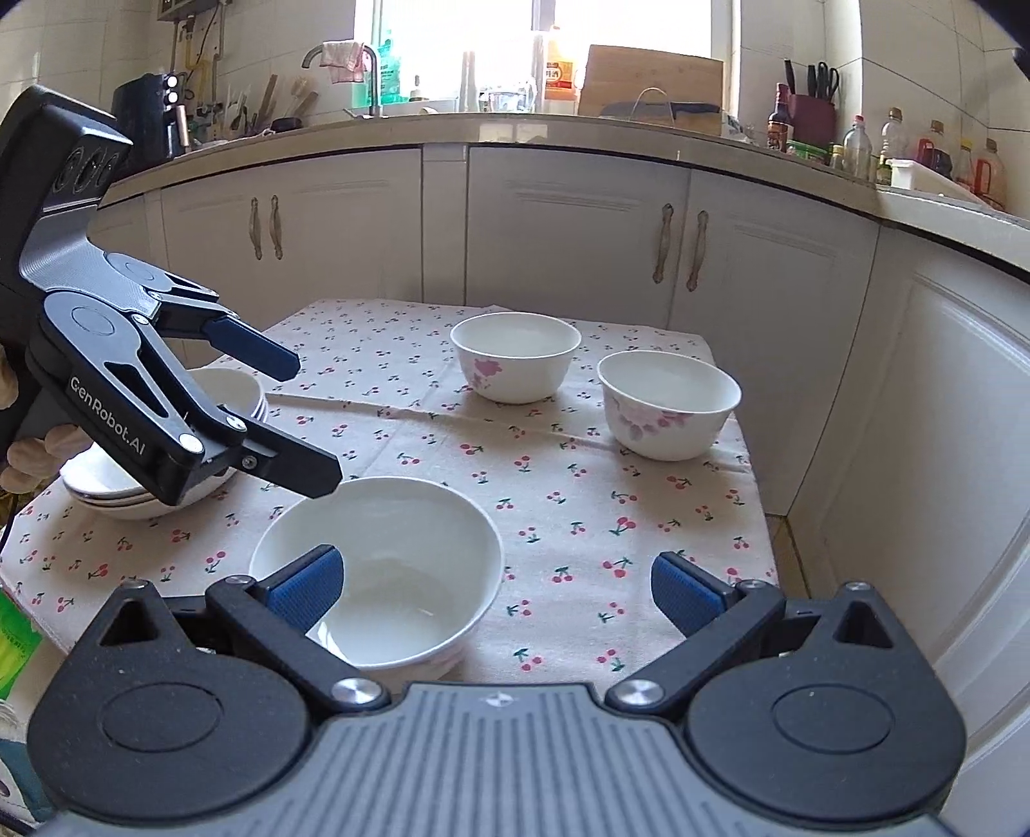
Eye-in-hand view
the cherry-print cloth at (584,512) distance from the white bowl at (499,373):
137 millimeters.
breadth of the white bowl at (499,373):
90 millimeters.
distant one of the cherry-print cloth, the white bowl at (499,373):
The white bowl.
